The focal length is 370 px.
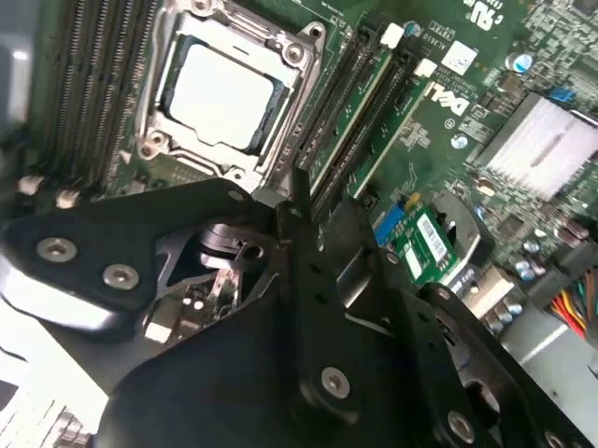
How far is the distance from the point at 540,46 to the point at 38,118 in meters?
0.256

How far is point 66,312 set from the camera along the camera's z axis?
0.067 m

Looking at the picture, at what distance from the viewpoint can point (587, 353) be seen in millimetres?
207

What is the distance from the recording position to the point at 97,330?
0.226 feet

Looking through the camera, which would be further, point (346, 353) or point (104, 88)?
point (104, 88)

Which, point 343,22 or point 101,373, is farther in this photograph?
point 343,22

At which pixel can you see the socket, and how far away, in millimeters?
(224, 89), 180 millimeters

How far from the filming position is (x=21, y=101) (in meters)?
0.191

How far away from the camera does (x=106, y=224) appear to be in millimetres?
81

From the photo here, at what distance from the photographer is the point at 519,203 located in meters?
0.214

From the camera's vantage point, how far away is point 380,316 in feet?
0.327

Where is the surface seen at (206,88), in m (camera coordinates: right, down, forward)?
(-0.045, -0.065, 0.180)

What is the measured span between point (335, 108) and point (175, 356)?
0.153 m

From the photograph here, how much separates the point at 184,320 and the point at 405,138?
182 millimetres

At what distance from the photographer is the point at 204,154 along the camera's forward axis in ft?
0.651

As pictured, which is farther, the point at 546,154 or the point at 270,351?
the point at 546,154

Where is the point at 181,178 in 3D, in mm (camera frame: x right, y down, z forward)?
(-66, -24, 212)

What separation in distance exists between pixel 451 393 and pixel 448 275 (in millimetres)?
89
